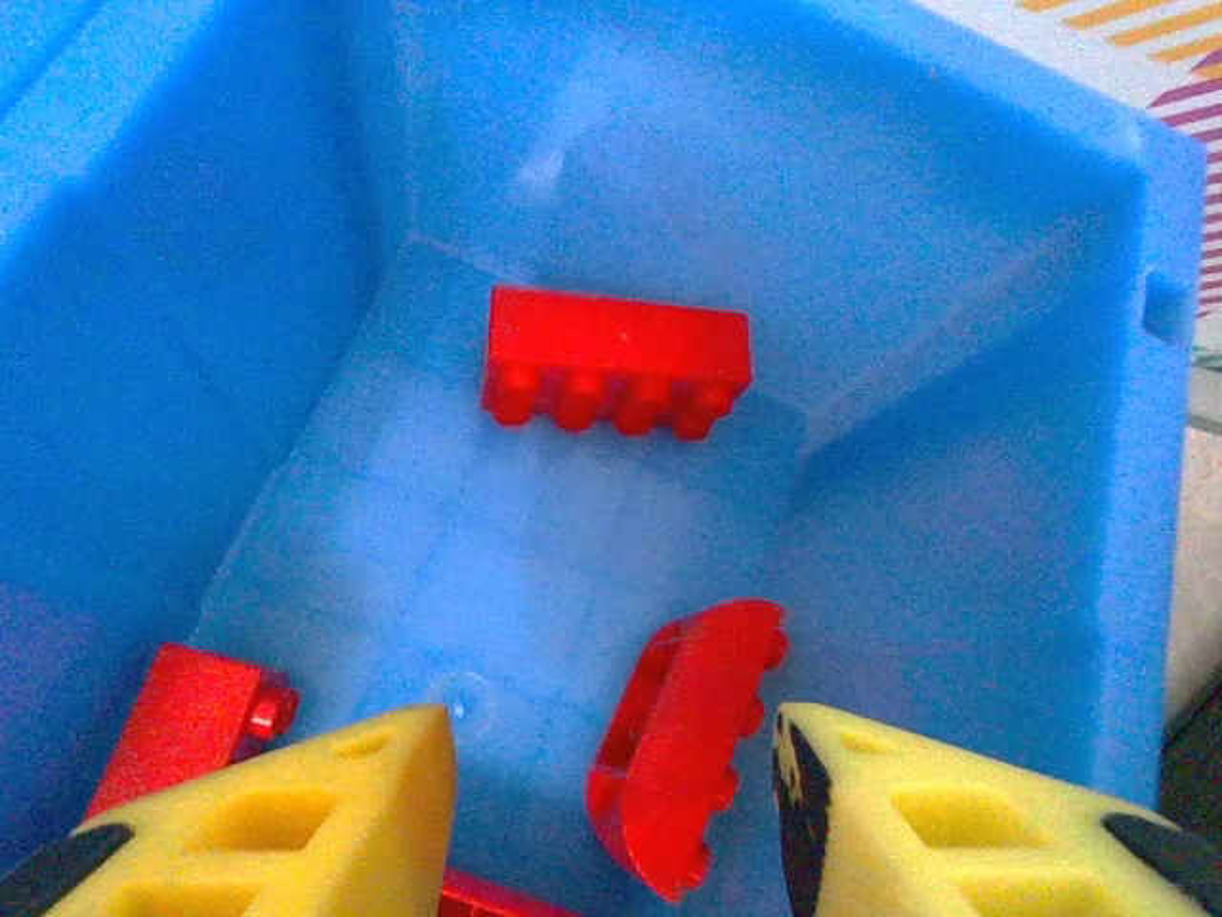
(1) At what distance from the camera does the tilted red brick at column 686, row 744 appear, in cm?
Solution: 15 centimetres
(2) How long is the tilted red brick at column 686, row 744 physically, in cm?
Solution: 6 centimetres
